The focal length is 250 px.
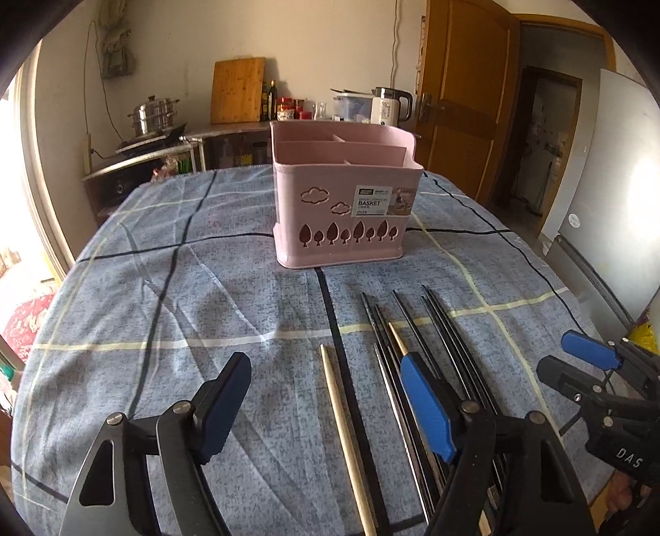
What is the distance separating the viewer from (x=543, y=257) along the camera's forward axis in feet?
5.769

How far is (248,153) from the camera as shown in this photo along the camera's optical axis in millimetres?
1306

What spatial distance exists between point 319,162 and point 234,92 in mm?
1424

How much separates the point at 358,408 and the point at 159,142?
134.5 cm

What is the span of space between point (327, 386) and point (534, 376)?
0.197 metres

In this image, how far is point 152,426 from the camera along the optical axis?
6.0 centimetres

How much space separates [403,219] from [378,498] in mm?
255

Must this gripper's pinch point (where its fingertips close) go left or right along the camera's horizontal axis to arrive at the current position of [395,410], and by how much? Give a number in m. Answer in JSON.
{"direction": "right", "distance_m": 0.048}

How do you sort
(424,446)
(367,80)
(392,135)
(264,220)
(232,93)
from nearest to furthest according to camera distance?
(424,446)
(392,135)
(264,220)
(232,93)
(367,80)

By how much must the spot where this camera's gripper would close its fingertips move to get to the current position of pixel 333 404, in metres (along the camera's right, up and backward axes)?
(0.004, -0.043, -0.028)

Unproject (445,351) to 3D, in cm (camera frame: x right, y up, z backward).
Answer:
(10.1, -5.3, -19.5)

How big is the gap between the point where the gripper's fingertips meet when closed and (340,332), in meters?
0.075

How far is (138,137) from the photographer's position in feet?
2.797

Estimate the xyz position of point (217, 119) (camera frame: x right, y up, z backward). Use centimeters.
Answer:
(-65.5, 100.8, -115.9)

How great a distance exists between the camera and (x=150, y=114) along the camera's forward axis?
825mm

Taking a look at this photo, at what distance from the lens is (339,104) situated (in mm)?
1197

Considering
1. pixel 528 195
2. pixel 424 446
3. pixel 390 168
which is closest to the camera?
pixel 424 446

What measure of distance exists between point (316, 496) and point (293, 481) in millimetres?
17

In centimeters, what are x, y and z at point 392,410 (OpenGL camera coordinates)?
(4.5, -8.4, -15.8)

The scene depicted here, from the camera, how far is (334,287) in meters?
0.239

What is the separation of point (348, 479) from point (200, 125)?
1.746 m

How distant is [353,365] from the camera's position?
18.2cm

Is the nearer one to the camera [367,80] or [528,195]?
[367,80]

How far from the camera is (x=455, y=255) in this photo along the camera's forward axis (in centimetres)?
29.9

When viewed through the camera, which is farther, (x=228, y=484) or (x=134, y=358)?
(x=134, y=358)

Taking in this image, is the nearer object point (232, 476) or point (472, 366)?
point (232, 476)

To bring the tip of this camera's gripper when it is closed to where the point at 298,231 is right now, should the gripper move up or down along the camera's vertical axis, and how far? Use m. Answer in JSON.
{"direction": "up", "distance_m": 0.090}
